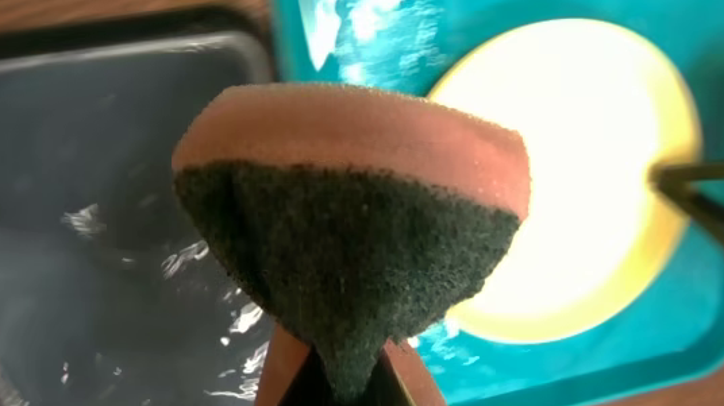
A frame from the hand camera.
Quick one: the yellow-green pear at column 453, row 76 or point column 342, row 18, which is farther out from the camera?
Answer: Not in frame.
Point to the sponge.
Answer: column 351, row 224
